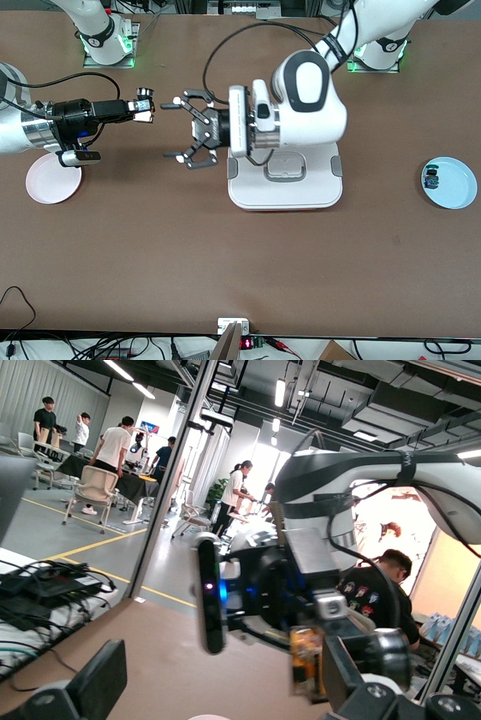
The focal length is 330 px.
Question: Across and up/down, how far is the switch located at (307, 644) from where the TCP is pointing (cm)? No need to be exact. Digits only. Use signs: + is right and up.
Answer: (6, -5)

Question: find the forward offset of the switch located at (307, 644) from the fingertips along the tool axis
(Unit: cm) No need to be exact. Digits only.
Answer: 11

